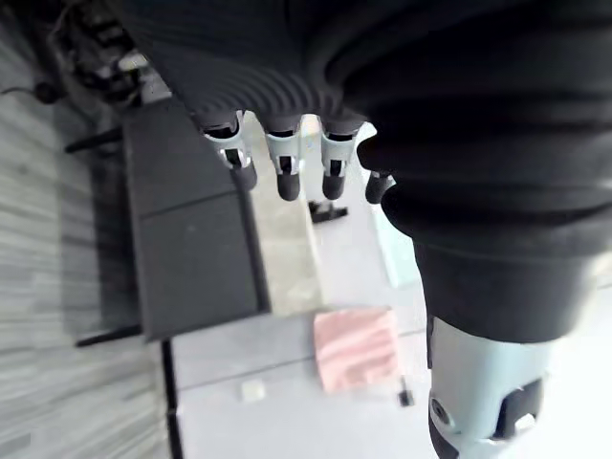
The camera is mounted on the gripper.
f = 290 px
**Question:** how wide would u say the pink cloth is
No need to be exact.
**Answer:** ~0.32 m

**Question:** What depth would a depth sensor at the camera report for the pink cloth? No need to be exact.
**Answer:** ~1.13 m

